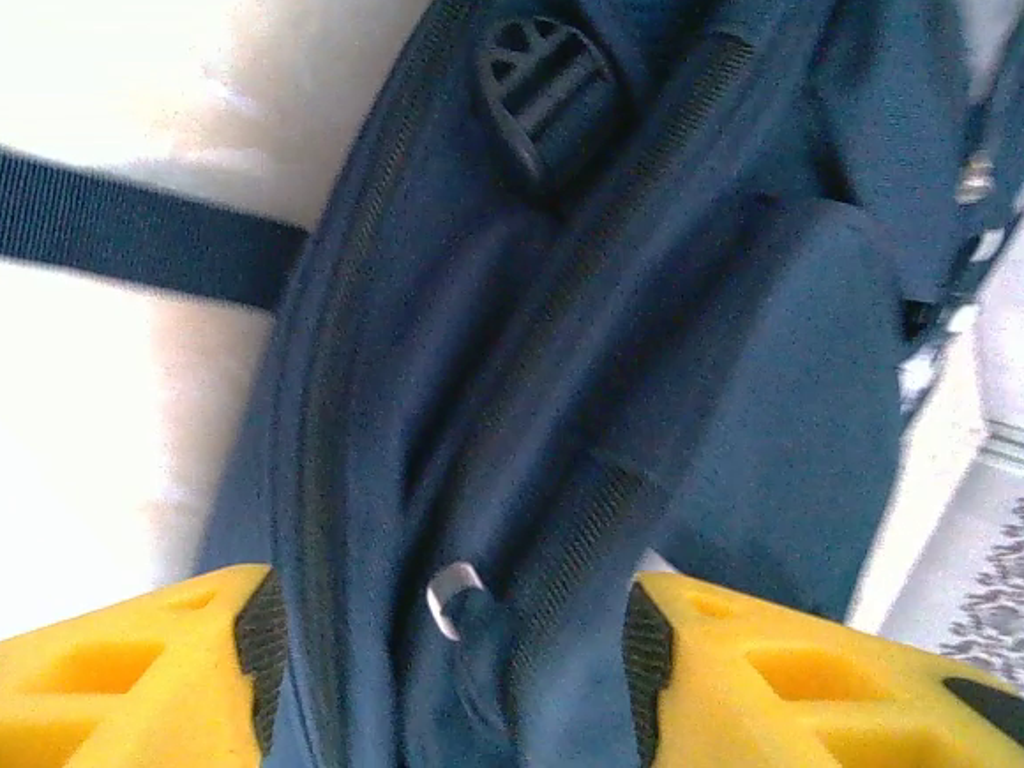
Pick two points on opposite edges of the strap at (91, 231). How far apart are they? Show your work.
Actual size ≈ 2.4 cm
Edges: (83, 272), (102, 177)
Apparent size = √((102 - 83)² + (272 - 177)²) = 97 px
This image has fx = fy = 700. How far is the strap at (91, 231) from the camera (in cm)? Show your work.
Distance from the camera = focal length · actual size / apparent size = 700 · 2.4 / 97 = 17.3 cm
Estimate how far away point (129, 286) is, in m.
0.178
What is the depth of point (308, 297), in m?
0.150
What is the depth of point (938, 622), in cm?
71.2
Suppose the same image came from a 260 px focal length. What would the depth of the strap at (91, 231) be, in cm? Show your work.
Distance from the camera = focal length · actual size / apparent size = 260 · 2.4 / 97 = 6.4 cm
